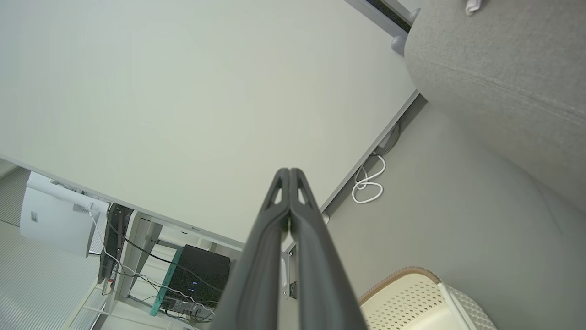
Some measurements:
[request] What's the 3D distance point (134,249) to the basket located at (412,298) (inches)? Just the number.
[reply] 52.3
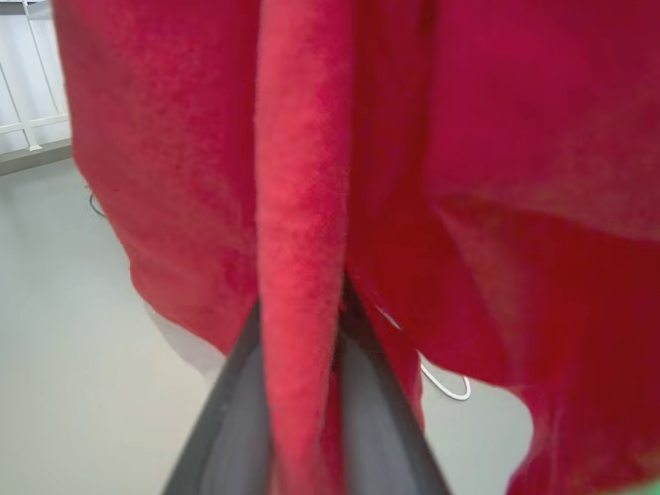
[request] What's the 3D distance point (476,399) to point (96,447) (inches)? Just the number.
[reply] 27.6
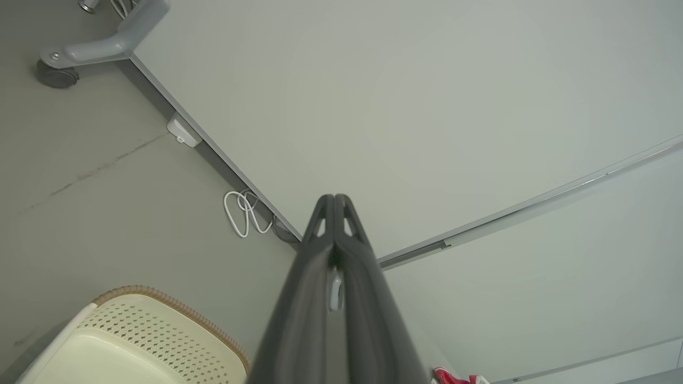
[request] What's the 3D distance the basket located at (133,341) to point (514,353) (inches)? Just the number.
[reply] 61.2
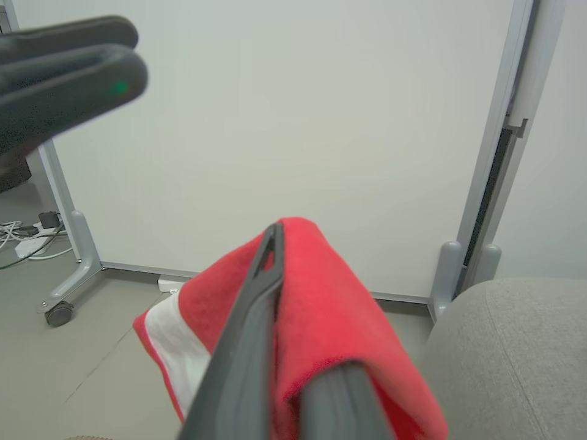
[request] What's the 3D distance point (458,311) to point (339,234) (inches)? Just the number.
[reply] 13.3
